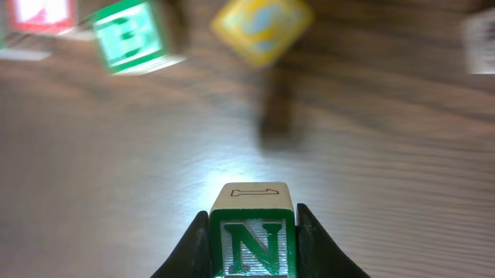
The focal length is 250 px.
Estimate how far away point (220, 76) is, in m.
0.150
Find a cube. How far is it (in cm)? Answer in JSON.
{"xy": [251, 215], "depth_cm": 8.5}
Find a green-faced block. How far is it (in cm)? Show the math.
Position in the image: (129, 30)
Edge pixels: (100, 48), (163, 27)
Size in pixels = √((163 - 100)² + (48 - 27)²) = 66 px
Physical size ≈ 3.2 cm
Distance = focal length · physical size / size in pixels = 250 · 3.2 / 66 = 12.1 cm
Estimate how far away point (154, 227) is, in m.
0.181
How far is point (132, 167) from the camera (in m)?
0.172
